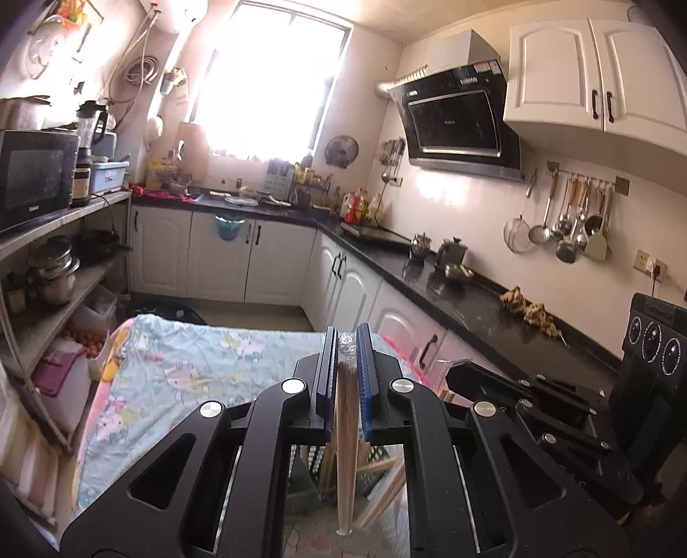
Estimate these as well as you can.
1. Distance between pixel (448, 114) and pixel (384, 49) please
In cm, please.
roughly 152.7 cm
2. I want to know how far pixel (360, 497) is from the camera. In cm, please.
roughly 31.1 cm
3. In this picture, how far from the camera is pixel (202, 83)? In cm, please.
roughly 151.6 cm
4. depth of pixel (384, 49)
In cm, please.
roughly 187.1 cm
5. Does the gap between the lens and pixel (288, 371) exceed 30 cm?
yes
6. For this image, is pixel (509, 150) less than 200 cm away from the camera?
yes
